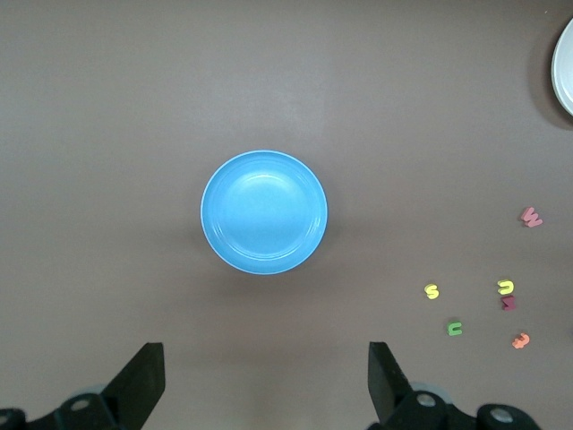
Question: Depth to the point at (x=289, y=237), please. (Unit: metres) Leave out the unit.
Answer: 0.572

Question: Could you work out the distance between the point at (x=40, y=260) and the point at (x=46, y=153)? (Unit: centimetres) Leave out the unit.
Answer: 17.5

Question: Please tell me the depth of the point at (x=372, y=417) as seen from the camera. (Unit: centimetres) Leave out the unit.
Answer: 64.7

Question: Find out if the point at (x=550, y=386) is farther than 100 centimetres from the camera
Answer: no

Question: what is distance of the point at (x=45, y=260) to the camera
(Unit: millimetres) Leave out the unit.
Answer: 566

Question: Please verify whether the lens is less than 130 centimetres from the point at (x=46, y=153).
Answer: yes

